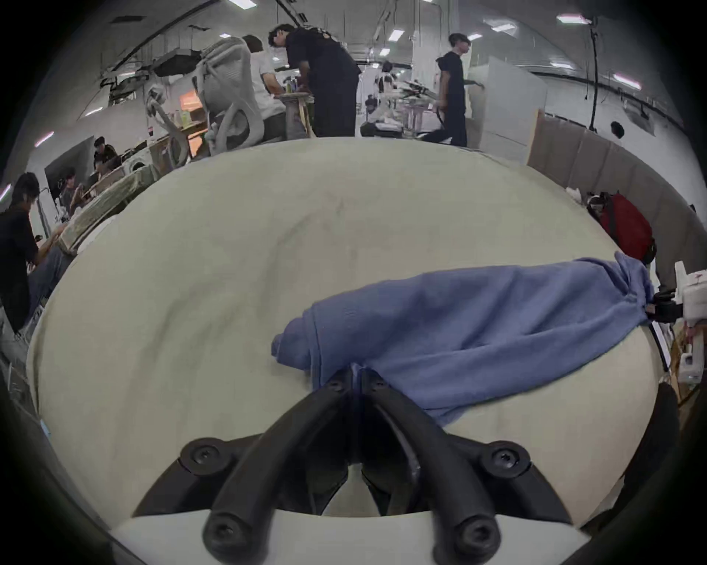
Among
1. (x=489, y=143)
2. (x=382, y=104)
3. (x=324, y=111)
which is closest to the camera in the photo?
(x=324, y=111)

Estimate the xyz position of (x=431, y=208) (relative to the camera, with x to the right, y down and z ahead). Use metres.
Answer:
(0.110, -0.106, 0.274)

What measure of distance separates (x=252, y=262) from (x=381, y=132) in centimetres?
373.0

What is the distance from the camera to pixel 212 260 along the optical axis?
19.7 centimetres

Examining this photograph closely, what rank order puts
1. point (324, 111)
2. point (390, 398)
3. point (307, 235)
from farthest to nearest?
point (324, 111) > point (307, 235) > point (390, 398)

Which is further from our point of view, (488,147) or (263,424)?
(488,147)

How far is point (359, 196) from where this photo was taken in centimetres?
29.7

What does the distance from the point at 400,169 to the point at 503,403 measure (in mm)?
454

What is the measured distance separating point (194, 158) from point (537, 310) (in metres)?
1.79

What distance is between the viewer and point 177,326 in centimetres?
13.8

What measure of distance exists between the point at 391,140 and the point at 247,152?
592 mm

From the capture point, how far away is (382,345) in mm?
118

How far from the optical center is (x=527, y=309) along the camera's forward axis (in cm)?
13.2

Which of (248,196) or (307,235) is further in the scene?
(248,196)

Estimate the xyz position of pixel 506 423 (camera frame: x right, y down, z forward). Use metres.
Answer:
(0.100, 0.092, 0.093)

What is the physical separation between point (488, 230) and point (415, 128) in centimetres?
396.5

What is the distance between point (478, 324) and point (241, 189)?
427 millimetres

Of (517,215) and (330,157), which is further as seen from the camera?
(330,157)

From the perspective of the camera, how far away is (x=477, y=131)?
2222 mm

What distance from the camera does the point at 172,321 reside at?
0.462ft

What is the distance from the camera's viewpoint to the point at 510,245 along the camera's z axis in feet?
0.73

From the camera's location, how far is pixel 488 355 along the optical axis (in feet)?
0.37

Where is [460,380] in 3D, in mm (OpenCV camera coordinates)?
(64, 59, 107)
